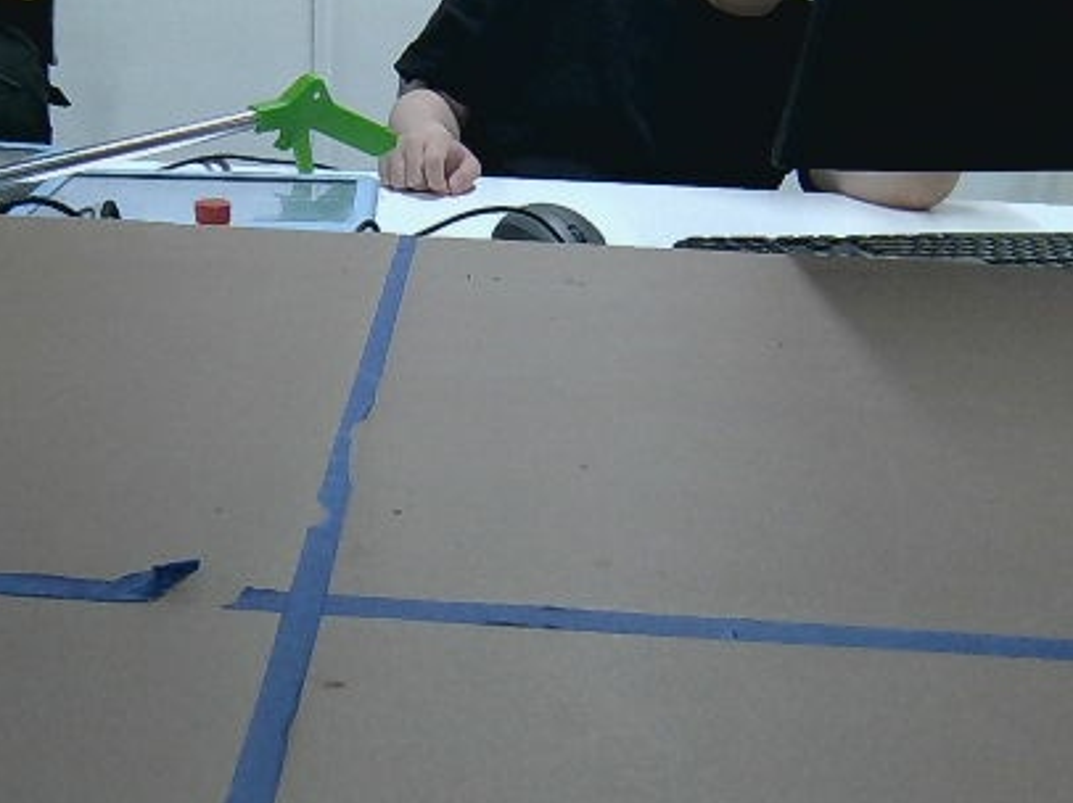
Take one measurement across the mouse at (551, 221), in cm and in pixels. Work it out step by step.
Real span ≈ 7.6 cm
Edge pixels: (501, 219), (591, 224)
Span in pixels = √((591 - 501)² + (224 - 219)²) = 90 px
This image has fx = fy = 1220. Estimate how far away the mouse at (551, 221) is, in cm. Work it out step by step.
Distance from the camera = focal length · real span / span in pixels = 1220 · 7.6 / 90 = 103.0 cm
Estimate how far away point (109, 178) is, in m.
1.091
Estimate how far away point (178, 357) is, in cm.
49.4
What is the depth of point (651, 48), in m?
1.359
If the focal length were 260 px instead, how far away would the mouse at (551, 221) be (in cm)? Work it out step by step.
Distance from the camera = focal length · real span / span in pixels = 260 · 7.6 / 90 = 22.0 cm
